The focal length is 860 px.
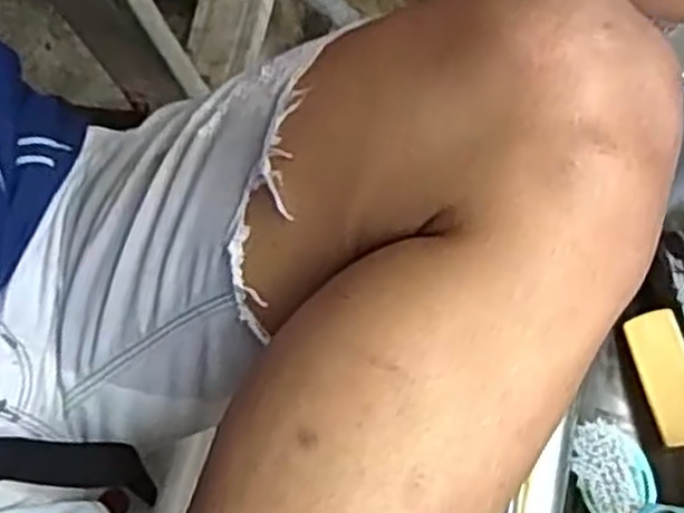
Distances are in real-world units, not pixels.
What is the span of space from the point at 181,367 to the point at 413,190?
0.599 ft

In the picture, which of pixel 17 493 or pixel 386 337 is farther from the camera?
pixel 17 493

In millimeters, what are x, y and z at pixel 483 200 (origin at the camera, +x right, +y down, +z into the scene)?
(51, -20, 302)

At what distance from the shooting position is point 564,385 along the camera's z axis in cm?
31.0

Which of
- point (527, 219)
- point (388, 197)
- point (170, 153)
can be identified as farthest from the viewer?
point (170, 153)

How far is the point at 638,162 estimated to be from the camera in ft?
0.960

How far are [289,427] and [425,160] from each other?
0.359 ft

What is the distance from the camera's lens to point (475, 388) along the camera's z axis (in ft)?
0.988

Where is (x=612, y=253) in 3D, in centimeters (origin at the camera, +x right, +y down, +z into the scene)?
(9.6, -0.1, 29.6)

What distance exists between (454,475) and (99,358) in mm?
225

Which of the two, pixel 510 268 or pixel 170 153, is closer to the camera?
pixel 510 268

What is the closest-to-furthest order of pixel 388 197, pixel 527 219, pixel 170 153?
1. pixel 527 219
2. pixel 388 197
3. pixel 170 153

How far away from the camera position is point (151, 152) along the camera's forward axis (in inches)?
17.78

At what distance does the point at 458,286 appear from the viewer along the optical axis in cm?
30.2

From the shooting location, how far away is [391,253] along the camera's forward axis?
327 mm

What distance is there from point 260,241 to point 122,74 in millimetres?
601

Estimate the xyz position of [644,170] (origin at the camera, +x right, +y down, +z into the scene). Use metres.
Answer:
(0.107, -0.031, 0.293)

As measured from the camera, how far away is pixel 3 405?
45.1 centimetres

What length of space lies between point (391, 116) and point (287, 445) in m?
0.129

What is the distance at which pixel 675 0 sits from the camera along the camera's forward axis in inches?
13.82

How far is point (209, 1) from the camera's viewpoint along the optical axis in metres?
1.100

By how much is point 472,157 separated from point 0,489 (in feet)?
1.030
